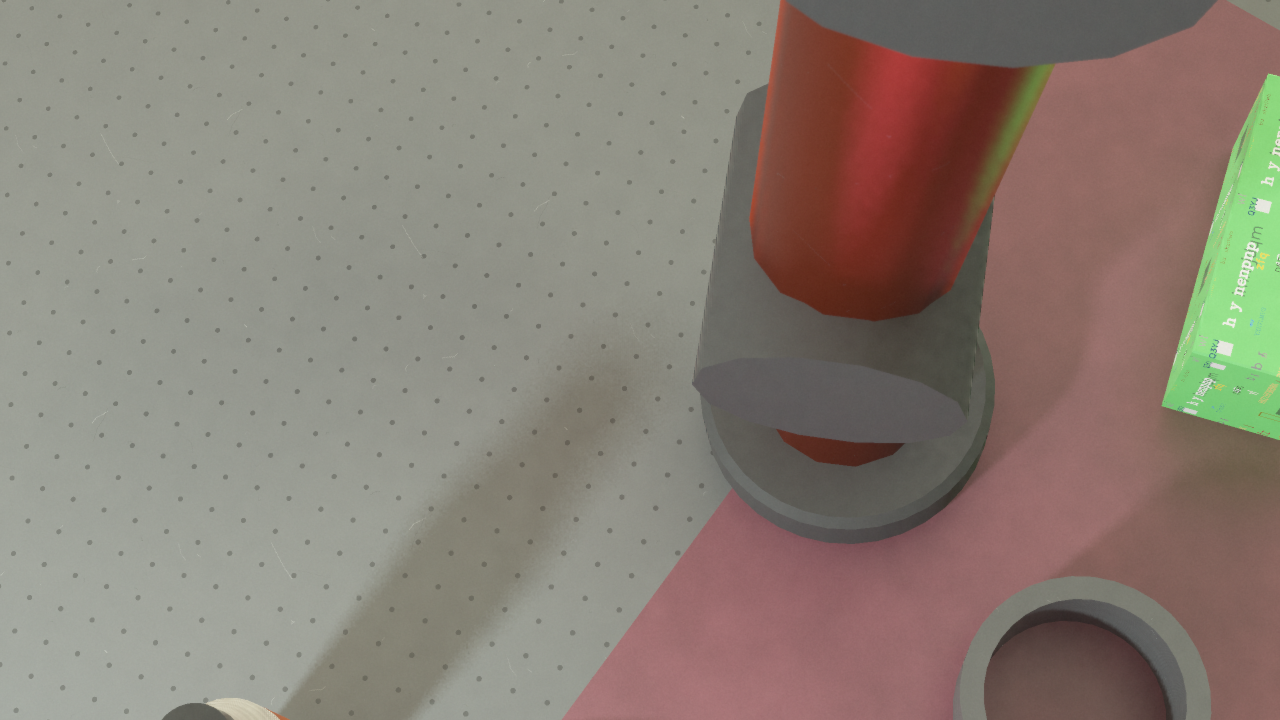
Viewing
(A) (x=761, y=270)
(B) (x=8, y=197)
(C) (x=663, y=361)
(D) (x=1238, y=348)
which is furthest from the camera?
(B) (x=8, y=197)

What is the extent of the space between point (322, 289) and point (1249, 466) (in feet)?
1.345

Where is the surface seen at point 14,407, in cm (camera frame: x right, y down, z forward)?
(-28.1, 2.1, 85.9)

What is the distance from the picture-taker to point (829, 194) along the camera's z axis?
1.703 feet

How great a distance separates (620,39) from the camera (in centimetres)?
88.6

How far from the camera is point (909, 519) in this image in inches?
30.61

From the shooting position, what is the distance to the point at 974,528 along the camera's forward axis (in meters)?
0.799

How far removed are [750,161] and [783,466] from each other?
6.99 inches

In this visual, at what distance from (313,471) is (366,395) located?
41 mm

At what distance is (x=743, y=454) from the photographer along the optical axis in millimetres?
783

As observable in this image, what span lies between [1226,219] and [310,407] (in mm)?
396

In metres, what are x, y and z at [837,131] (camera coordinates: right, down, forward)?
(0.050, -0.058, 0.482)

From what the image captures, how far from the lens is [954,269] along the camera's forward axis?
1.945 ft

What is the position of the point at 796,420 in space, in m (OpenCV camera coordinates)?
(0.055, 0.021, 0.669)

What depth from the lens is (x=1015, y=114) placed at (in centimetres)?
47.3

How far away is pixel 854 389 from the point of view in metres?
0.623

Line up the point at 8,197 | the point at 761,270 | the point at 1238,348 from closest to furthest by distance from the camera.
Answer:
the point at 761,270
the point at 1238,348
the point at 8,197

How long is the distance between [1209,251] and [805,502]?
20.1cm

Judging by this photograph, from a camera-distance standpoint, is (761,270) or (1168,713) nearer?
(761,270)

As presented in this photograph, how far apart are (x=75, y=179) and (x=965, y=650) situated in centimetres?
45.9

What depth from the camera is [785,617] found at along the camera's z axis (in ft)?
2.610

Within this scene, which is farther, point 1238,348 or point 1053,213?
point 1053,213
